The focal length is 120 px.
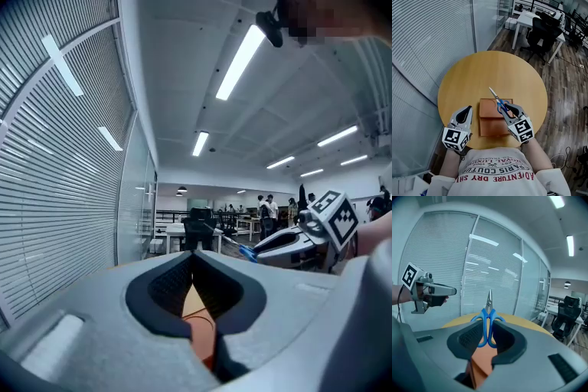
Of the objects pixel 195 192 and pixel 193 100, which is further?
pixel 195 192

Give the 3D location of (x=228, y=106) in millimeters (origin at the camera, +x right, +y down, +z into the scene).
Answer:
(819, -2311, 2462)

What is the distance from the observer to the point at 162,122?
9.611ft

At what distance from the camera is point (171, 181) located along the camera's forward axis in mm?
4470

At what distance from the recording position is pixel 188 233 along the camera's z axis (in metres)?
1.733

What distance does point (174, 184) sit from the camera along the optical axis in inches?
182.69

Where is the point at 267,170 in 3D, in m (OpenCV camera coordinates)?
(3.660, -1.308, 5.289)

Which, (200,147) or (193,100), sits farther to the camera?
(200,147)

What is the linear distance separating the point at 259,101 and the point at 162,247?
4.489 m

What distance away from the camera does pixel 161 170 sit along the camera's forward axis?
4.410m

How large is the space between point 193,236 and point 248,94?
3290mm

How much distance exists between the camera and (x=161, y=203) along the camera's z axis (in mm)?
4859

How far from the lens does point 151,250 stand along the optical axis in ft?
8.479

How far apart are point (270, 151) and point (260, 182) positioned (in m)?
1.524

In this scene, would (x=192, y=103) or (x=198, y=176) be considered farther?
(x=198, y=176)

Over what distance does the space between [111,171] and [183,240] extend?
1549 millimetres

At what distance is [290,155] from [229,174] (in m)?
3.065

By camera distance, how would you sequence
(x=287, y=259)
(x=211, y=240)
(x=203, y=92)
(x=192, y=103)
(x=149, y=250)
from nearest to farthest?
1. (x=287, y=259)
2. (x=211, y=240)
3. (x=203, y=92)
4. (x=192, y=103)
5. (x=149, y=250)

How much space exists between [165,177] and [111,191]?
358.9cm

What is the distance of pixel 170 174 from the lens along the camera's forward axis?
14.686 ft

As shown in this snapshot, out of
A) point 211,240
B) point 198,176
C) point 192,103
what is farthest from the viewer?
point 198,176

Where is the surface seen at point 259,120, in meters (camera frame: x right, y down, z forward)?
(1.881, -2.242, 2.821)

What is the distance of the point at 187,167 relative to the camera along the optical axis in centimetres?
460.5
